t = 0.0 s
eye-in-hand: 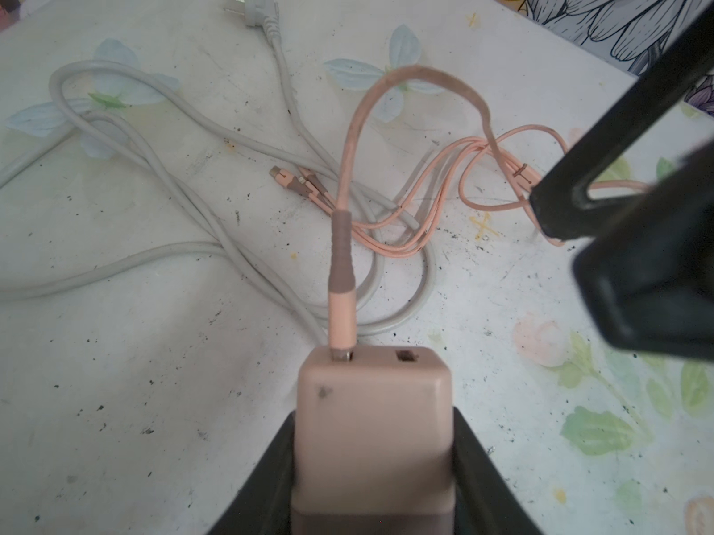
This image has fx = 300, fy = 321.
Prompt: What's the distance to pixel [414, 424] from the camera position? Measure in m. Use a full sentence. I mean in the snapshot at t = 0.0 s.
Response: Relative to the camera, pixel [414, 424] sits at a depth of 0.074 m.

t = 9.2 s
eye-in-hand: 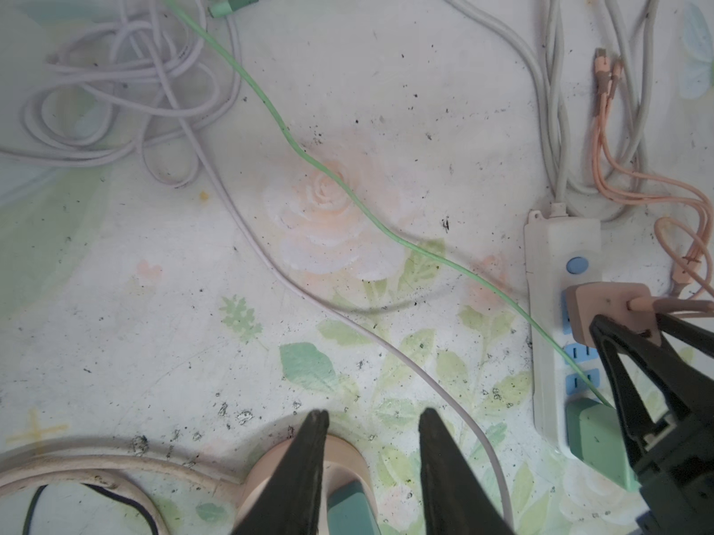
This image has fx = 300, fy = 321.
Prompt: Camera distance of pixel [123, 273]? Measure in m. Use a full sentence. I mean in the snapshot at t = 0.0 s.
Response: Pixel [123, 273] has a depth from the camera of 0.210 m.

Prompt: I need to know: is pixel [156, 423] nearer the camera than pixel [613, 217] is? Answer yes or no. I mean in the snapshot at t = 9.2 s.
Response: yes

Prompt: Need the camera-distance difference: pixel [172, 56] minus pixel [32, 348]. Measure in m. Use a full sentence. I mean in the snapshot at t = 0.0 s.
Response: Pixel [172, 56] is farther from the camera than pixel [32, 348] by 0.073 m.

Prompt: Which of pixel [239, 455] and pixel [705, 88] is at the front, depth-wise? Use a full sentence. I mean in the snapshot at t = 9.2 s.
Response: Between pixel [239, 455] and pixel [705, 88], the one that comes first in depth is pixel [239, 455].

